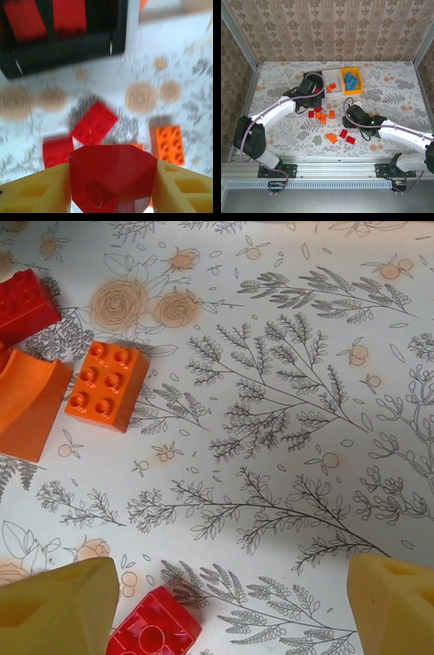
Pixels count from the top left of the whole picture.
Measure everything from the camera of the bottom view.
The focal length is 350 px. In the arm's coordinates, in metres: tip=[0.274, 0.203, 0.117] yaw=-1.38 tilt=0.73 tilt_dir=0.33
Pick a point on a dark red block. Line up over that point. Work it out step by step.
Dark red block: at (13, 304)
Where the gripper would land: (253, 555)
Offset right in the picture ≈ -0.146 m
Offset up in the picture ≈ 0.155 m
Picture right, in the arm's axes = (cos(yaw), sin(yaw)) = (cos(-1.38), sin(-1.38)) = (0.190, -0.982)
Picture up, in the arm's axes = (-sin(yaw), cos(yaw)) = (0.982, 0.190)
Move = offset right × picture right + offset up × picture up = -0.146 × (0.190, -0.982) + 0.155 × (0.982, 0.190) = (0.124, 0.173) m
New position = tip + move = (0.274, 0.203) + (0.124, 0.173) = (0.398, 0.376) m
Length of the move = √(0.124² + 0.173²) = 0.213 m
Lined up before moving (within 0.02 m)? 0.213 ≥ 0.02, so no
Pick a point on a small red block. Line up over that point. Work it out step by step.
Small red block: at (154, 630)
Where the gripper would land: (253, 555)
Offset right in the picture ≈ -0.048 m
Offset up in the picture ≈ -0.033 m
Picture right, in the arm's axes = (cos(yaw), sin(yaw)) = (cos(-1.38), sin(-1.38)) = (0.190, -0.982)
Picture up, in the arm's axes = (-sin(yaw), cos(yaw)) = (0.982, 0.190)
Move = offset right × picture right + offset up × picture up = -0.048 × (0.190, -0.982) + (-0.033) × (0.982, 0.190) = (-0.042, 0.041) m
New position = tip + move = (0.274, 0.203) + (-0.042, 0.041) = (0.232, 0.244) m
Length of the move = √((-0.042)² + 0.041²) = 0.059 m
Lined up before moving (within 0.02 m)? 0.059 ≥ 0.02, so no
